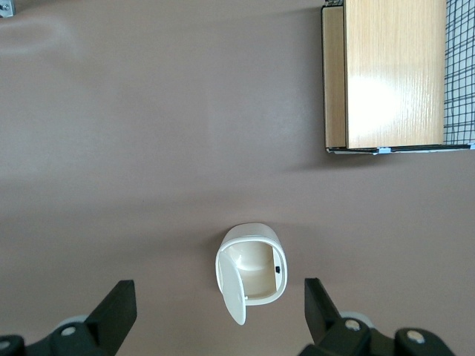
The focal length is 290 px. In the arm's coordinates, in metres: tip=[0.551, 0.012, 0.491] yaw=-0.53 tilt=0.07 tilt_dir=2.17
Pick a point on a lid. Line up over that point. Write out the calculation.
Lid: pixel (231, 282)
Going straight down, the gripper lands at: (250, 179)
Error right in the picture: about -0.032 m
Error up in the picture: about -0.168 m
Picture right, in the arm's axes = (cos(yaw), sin(yaw)) = (cos(-0.53), sin(-0.53)) = (0.863, -0.506)
Picture up, in the arm's axes = (-sin(yaw), cos(yaw)) = (0.506, 0.863)
Move = error right * picture right + error up * picture up = -0.032 * (0.863, -0.506) + (-0.168) * (0.506, 0.863) = (-0.113, -0.129) m
New position = tip + move = (0.551, 0.012) + (-0.113, -0.129) = (0.438, -0.117) m
Distance to move = sqrt((-0.113)^2 + (-0.129)^2) = 0.171 m
Lined up already (within 0.02 m)? 0.171 >= 0.02, so no
